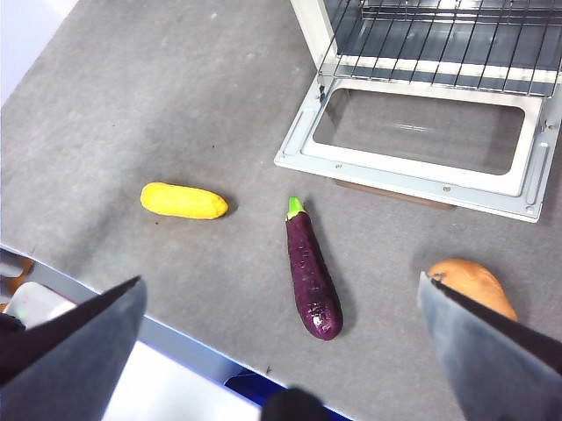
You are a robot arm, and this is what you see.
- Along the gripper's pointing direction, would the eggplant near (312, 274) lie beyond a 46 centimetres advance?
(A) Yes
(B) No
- B
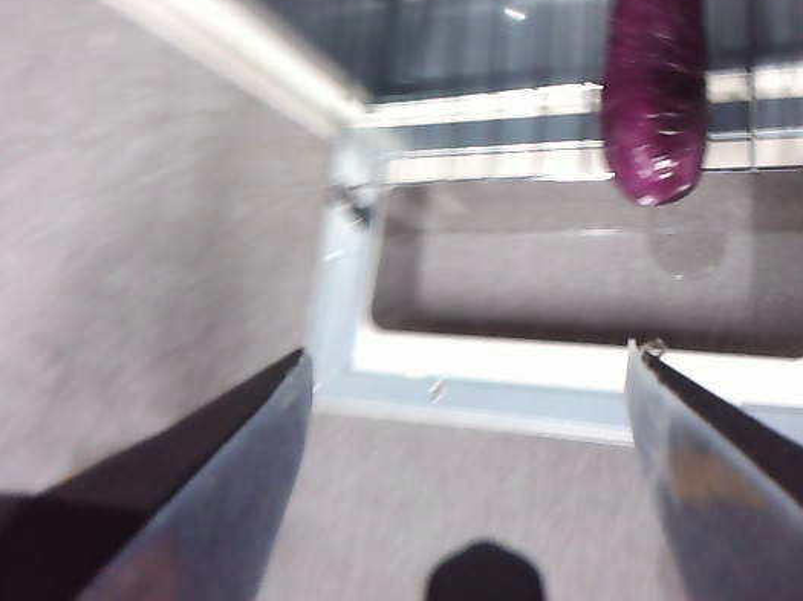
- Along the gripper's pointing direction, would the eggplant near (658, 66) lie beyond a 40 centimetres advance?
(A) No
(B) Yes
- A
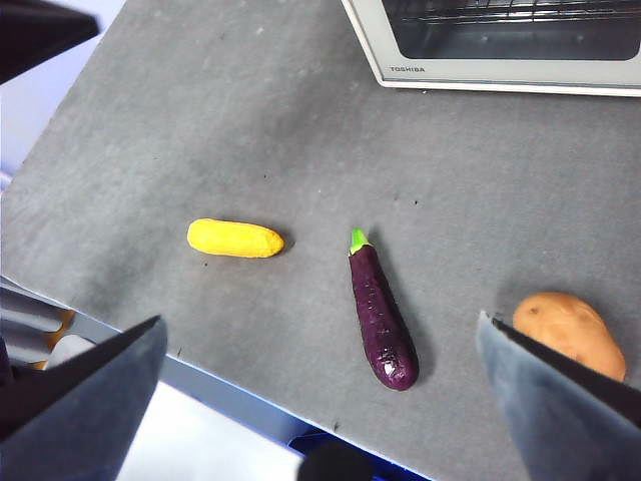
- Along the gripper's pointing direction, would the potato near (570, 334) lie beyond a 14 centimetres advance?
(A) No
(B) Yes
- B
